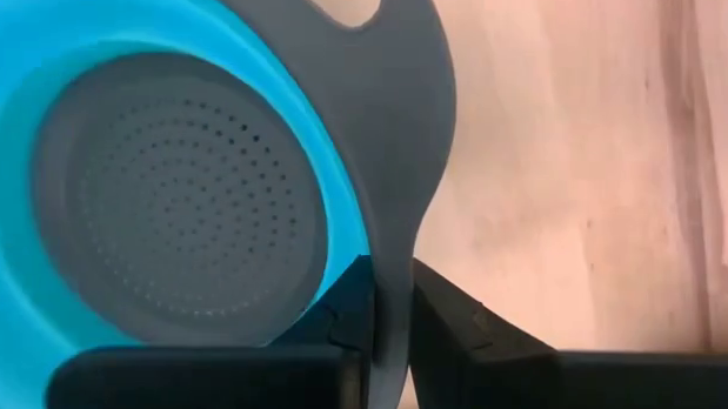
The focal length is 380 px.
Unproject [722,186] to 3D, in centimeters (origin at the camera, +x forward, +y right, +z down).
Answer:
(15.5, 14.5, -0.7)

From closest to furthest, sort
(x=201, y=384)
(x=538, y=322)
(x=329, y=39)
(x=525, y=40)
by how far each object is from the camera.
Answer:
(x=201, y=384)
(x=329, y=39)
(x=525, y=40)
(x=538, y=322)

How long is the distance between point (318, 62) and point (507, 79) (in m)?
0.099

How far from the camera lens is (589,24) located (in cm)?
14.0

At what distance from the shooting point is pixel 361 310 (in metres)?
0.072

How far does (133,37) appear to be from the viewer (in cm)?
11.8

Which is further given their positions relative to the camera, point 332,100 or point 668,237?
point 668,237

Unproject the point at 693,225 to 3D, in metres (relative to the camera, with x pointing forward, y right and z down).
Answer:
(0.162, 0.139, 0.009)

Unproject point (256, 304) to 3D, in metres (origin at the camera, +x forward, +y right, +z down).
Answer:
(0.169, -0.048, 0.045)

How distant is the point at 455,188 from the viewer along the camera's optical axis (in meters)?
0.168

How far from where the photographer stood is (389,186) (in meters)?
0.082

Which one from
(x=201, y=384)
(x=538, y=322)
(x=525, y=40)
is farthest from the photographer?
(x=538, y=322)

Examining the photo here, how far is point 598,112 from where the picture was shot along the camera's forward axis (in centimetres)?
15.0

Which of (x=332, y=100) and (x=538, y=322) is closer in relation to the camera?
(x=332, y=100)

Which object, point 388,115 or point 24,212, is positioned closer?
point 388,115

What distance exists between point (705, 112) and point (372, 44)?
0.146m

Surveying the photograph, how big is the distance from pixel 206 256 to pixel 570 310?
0.560 feet

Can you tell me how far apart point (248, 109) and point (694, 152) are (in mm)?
172

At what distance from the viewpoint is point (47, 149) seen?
145 mm

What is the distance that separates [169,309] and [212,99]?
101 mm

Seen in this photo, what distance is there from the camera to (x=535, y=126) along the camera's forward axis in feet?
0.509

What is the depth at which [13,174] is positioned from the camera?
14.3 centimetres

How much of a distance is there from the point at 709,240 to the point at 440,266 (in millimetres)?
113
